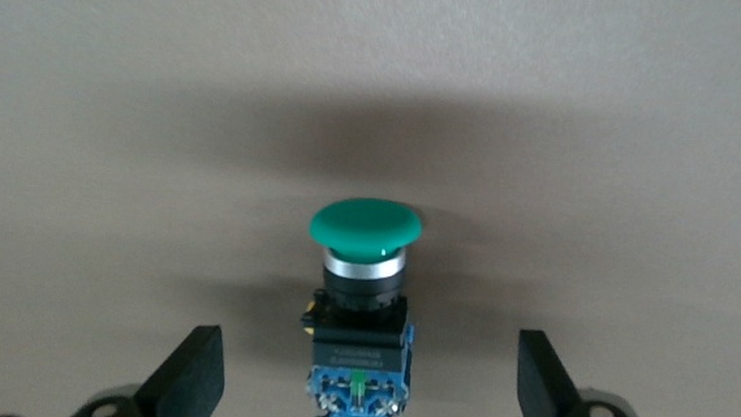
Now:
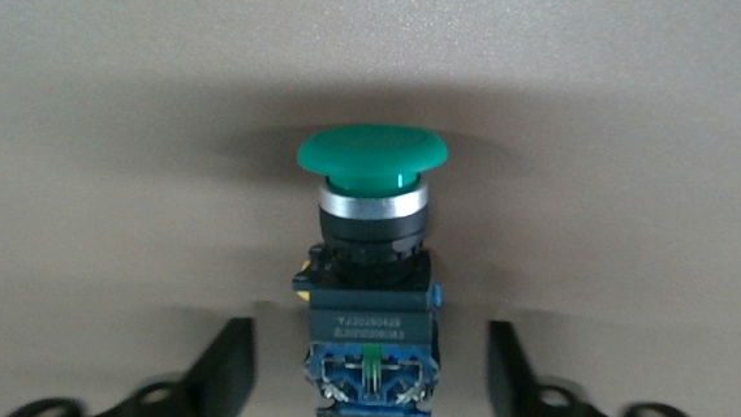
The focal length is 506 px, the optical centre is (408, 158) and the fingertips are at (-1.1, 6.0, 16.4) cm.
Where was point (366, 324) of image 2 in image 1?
[354, 354]
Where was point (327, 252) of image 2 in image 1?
[328, 297]
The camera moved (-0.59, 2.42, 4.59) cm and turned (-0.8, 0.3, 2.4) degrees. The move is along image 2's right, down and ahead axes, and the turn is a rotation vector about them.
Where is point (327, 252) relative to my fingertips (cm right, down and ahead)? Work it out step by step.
In image 1: (328, 297)
Lens distortion: small
Without the rotation = (328, 297) rotated by (0.8, -0.3, -2.4) degrees = (331, 293)
Shift in y = 293 − 252 = 41 px
Pixels from centre = 293 − 158 = 135 px
Depth = (focal length × move down − pixels from centre × move ahead) / shift = (506 × 2.42 − 135 × 4.59) / 41 = (1224.52 − 619.65) / 41 = 604.87 / 41 = 14.8 cm
Right of the camera = (x − centre x) × depth / focal length = (327 − 408) × 14.8 / 506 = -2.4 cm
Down from the camera = (y − centre y) × depth / focal length = (252 − 158) × 14.8 / 506 = 2.7 cm
From the fingertips = (right, down, depth) − fingertips = (-2.4, 2.7, 14.8) − (-1.1, 6.0, 16.4) = (-1.3, -3.3, -1.6) cm
Would closing now pinch that exact spot? no
